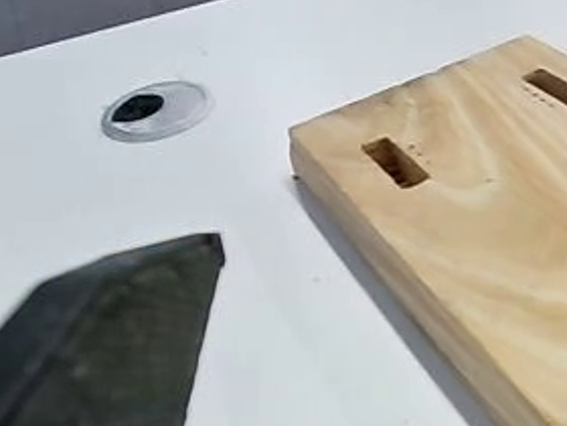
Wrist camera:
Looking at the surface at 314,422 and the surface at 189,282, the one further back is the surface at 314,422.
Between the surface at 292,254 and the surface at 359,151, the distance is 50 mm.
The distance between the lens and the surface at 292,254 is 249 mm.
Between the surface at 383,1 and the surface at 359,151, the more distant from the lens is the surface at 383,1.
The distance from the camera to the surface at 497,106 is 255 mm.
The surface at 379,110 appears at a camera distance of 267 mm.
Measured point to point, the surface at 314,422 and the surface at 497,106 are 152 mm apart.
